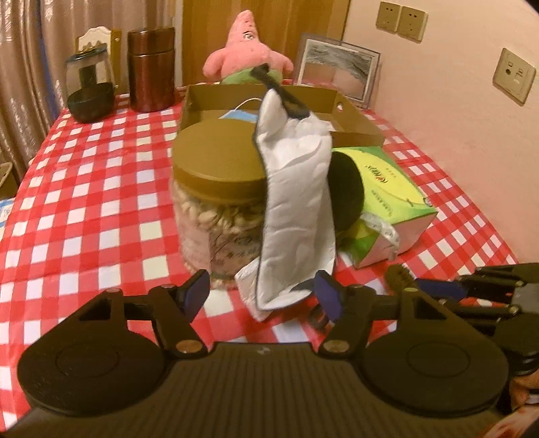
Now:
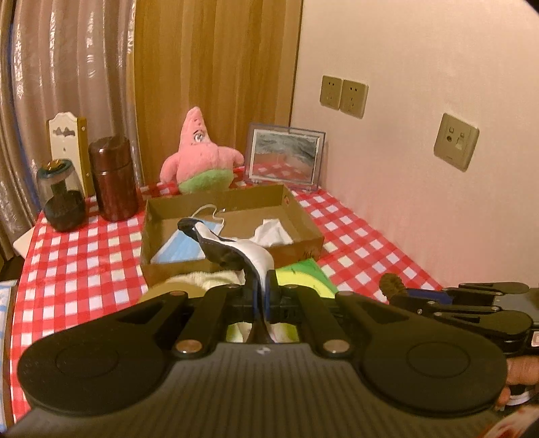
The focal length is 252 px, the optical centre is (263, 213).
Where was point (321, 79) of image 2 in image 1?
[378, 5]
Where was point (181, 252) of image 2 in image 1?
hidden
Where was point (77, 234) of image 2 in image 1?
[102, 124]
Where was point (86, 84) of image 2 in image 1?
[120, 3]
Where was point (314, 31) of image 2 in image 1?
out of view
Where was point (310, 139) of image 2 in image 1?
[364, 56]
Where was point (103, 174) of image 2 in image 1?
[141, 56]
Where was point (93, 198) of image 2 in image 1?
[124, 94]
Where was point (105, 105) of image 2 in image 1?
[140, 25]
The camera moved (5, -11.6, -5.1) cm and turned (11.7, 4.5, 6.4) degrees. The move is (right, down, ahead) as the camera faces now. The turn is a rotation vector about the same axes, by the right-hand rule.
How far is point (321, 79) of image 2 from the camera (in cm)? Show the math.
Same point in image 1: (378, 5)
Lens distortion: too large to triangulate
Depth by eye ≈ 65.6 cm
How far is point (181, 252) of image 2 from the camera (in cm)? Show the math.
Same point in image 1: hidden, so can't triangulate
Depth by eye ≈ 48.5 cm
